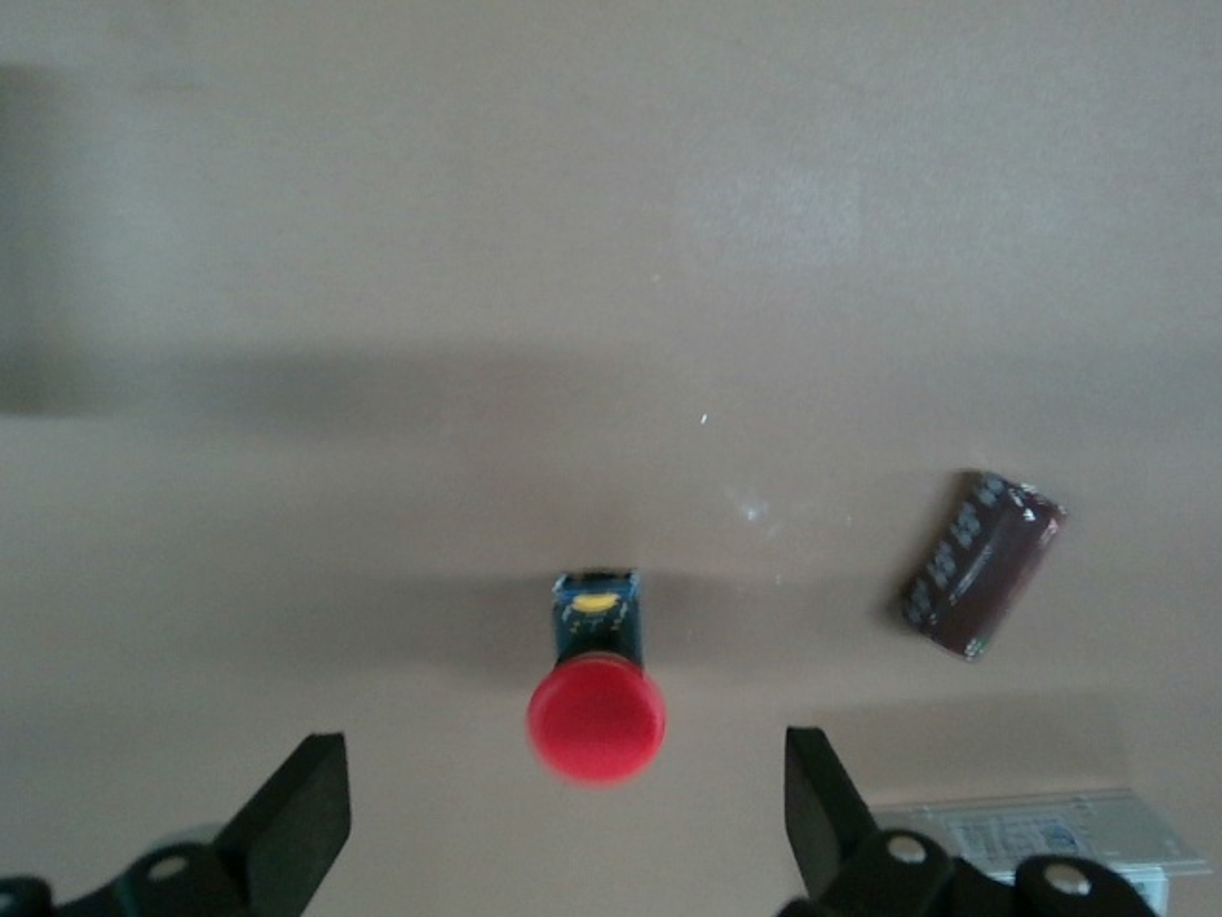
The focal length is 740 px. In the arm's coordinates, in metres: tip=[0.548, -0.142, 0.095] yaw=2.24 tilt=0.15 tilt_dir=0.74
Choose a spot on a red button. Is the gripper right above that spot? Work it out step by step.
Red button: at (594, 717)
Spot straight below the gripper: (580, 616)
Error right in the picture ≈ 0.004 m
Error up in the picture ≈ -0.017 m
Picture right, in the arm's axes = (cos(yaw), sin(yaw)) = (cos(2.24), sin(2.24)) = (-0.620, 0.784)
Picture up, in the arm's axes = (-sin(yaw), cos(yaw)) = (-0.784, -0.620)
Move = error right × picture right + error up × picture up = 0.004 × (-0.620, 0.784) + (-0.017) × (-0.784, -0.620) = (0.011, 0.014) m
New position = tip + move = (0.548, -0.142) + (0.011, 0.014) = (0.559, -0.128) m
Distance to move = √(0.011² + 0.014²) = 0.018 m
Lined up (within 0.02 m)? 0.018 < 0.02, so yes
